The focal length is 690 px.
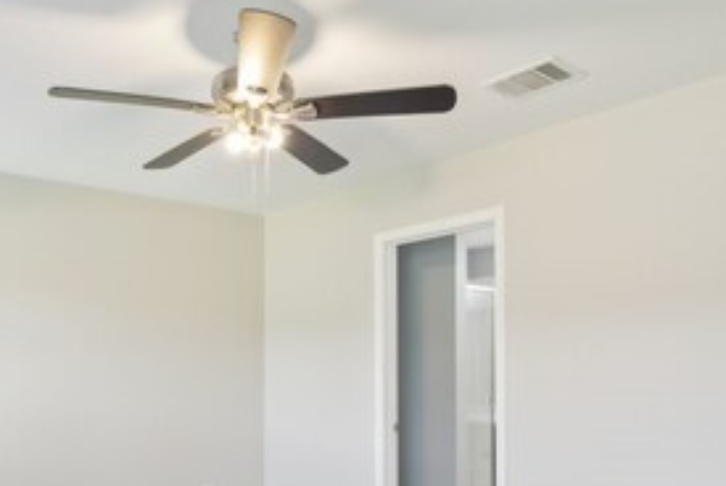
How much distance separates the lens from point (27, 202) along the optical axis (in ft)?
13.0

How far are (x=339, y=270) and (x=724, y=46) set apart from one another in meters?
2.41

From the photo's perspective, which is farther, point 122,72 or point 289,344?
point 289,344

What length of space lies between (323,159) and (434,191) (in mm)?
1421

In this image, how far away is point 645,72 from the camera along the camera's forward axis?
295 cm

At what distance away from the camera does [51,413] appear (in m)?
3.86

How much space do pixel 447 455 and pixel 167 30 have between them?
350 cm

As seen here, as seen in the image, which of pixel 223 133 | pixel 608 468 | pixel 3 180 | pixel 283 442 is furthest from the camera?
pixel 283 442

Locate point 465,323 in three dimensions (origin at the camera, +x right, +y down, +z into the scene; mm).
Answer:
(696, 607, 5024)

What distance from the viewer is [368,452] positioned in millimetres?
4132

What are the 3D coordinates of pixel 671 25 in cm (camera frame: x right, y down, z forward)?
(98, -68, 258)

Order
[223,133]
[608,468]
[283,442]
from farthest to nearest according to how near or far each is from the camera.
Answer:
1. [283,442]
2. [608,468]
3. [223,133]

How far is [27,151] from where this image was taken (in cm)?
353

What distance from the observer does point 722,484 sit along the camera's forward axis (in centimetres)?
274

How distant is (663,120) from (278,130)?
65.9 inches

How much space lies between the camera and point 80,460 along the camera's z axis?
3.94 m

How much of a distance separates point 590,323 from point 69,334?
291 cm

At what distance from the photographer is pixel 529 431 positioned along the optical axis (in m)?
3.38

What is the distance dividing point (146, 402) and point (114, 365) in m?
0.33

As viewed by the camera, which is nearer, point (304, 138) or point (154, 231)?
point (304, 138)

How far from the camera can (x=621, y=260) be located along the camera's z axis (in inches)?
126

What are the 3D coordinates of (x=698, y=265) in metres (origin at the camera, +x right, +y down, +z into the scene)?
(1.30, 0.12, 2.96)

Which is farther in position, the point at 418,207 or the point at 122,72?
the point at 418,207
